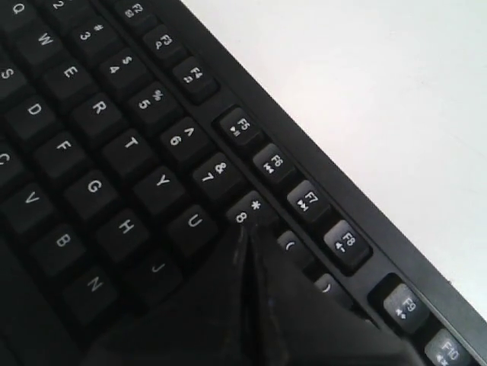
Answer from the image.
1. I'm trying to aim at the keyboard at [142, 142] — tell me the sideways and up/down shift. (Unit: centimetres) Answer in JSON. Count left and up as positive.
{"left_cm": 3.8, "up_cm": 3.4}
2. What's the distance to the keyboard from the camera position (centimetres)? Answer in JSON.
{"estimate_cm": 13.9}
